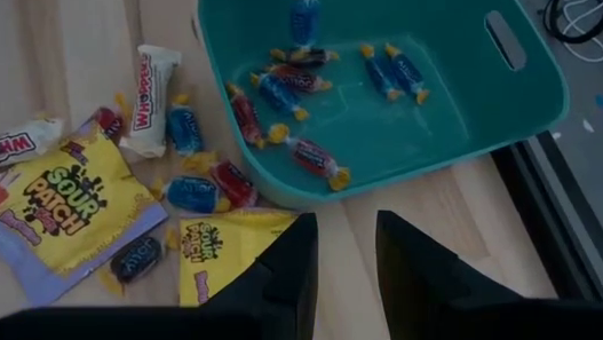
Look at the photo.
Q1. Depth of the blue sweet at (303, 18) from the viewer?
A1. Looks like 0.227 metres.

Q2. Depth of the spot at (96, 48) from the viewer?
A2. Looks like 0.260 metres.

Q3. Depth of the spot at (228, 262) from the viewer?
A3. Looks like 0.219 metres.

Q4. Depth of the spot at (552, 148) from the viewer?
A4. Looks like 1.388 metres.

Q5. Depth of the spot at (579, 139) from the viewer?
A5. Looks like 1.432 metres.

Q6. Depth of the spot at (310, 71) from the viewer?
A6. Looks like 0.283 metres.

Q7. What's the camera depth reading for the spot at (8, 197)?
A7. 0.203 metres.

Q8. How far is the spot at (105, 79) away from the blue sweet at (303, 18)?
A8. It's about 0.142 metres.

